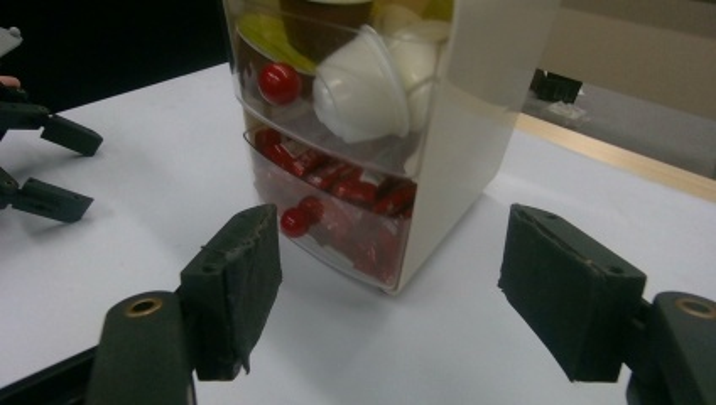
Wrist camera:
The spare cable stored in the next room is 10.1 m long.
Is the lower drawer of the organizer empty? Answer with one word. No
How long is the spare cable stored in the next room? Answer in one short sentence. The spare cable is 10.1 m long.
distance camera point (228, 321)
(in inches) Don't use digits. three inches
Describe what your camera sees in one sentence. A small white organizer with clear-fronted drawers and round red knobs stands on a white table between your dark gripper fingers, with white cups or pods in one drawer and red packets in the one below.
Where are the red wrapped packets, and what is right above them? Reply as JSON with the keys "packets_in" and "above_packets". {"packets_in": "lower clear-fronted drawer", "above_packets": "drawer holding white cups or pods"}
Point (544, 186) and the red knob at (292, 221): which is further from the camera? point (544, 186)
